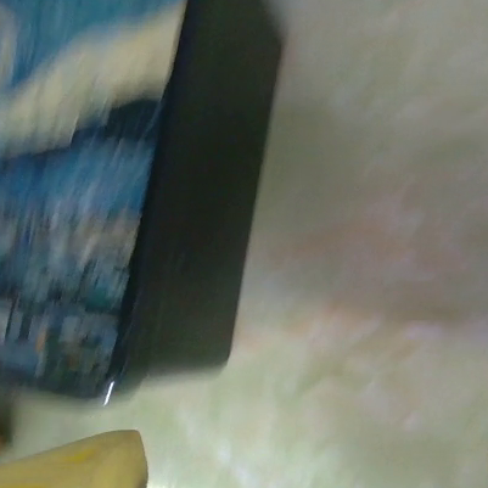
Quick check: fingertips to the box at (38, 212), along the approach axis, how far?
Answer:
Looks like 67 mm.
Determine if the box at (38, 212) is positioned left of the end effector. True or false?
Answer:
True
